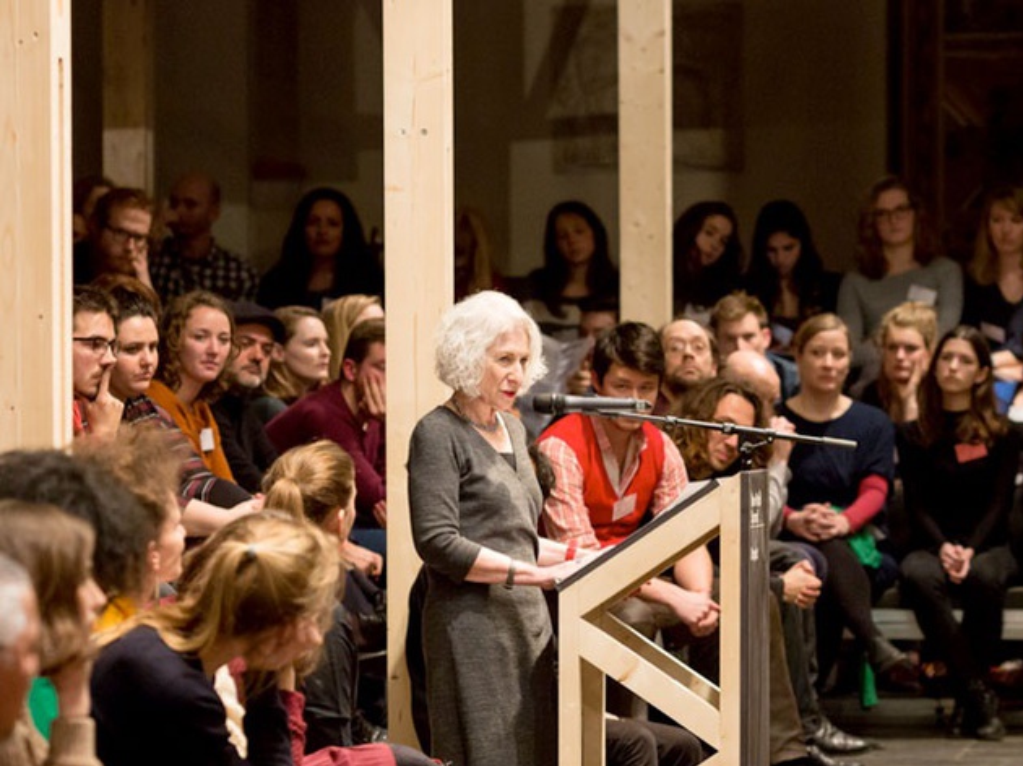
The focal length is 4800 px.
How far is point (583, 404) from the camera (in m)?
9.44
